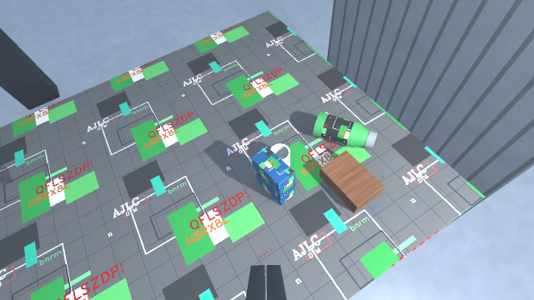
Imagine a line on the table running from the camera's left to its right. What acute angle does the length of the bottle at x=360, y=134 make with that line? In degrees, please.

25°

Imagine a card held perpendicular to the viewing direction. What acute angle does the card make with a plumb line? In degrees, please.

57°

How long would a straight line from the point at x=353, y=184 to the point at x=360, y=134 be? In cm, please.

9 cm

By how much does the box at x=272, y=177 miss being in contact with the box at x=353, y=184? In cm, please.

5 cm

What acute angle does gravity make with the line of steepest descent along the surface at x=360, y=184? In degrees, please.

90°

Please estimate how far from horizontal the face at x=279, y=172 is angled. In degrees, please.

0°

